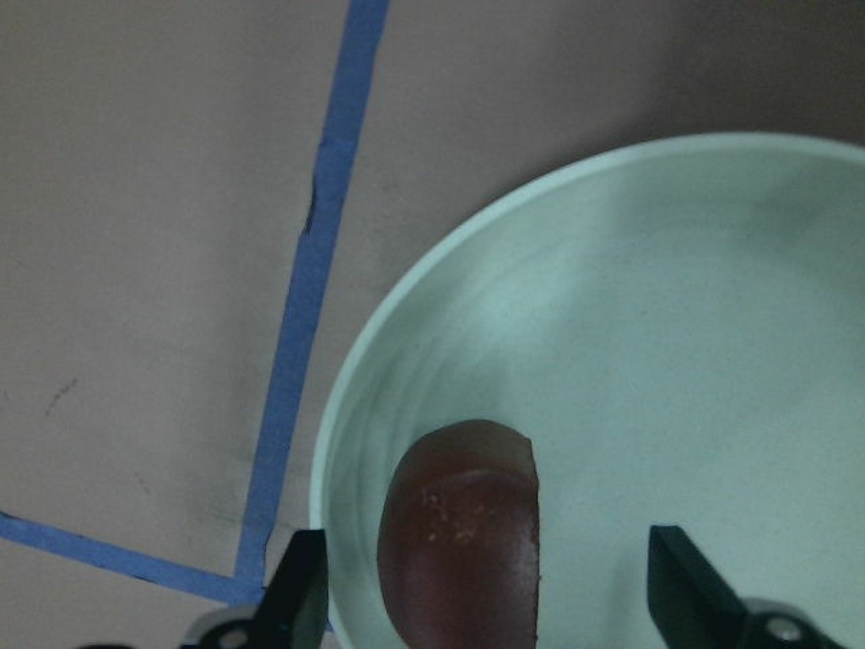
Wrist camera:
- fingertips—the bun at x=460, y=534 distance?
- 0.019 meters
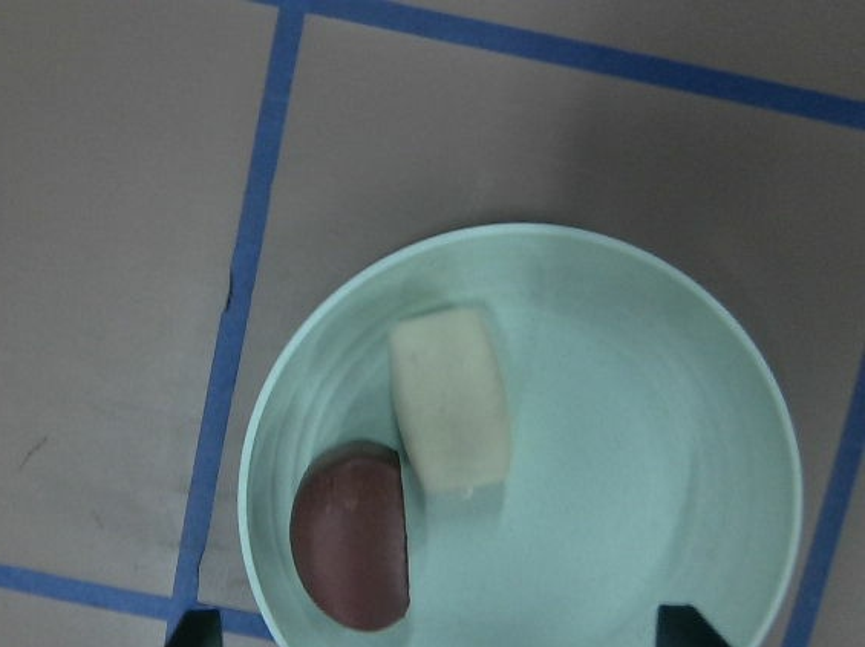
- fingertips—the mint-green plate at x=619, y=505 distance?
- 0.137 meters
